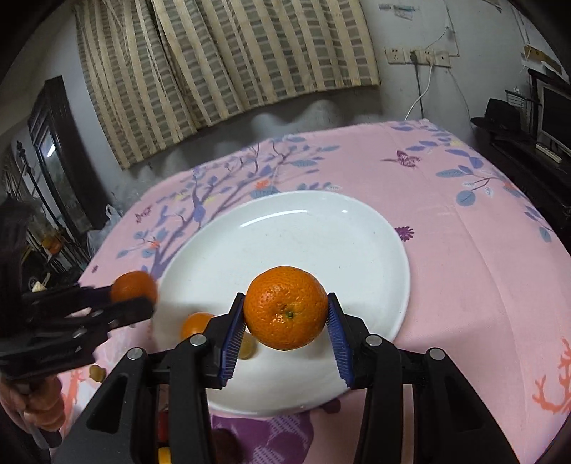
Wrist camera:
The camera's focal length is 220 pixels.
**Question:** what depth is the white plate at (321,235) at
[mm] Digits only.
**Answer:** 244

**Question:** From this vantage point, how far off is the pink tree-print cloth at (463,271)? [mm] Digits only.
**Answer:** 155

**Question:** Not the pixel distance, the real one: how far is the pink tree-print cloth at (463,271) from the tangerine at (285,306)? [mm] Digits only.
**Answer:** 174

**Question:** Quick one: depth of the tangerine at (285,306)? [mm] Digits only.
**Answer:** 98

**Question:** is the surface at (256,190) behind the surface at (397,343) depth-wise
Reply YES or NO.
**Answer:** YES.

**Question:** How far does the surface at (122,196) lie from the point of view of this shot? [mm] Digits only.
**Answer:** 973

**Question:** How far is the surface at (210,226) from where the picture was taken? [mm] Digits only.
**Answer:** 284

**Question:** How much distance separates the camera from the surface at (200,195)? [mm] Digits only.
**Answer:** 432

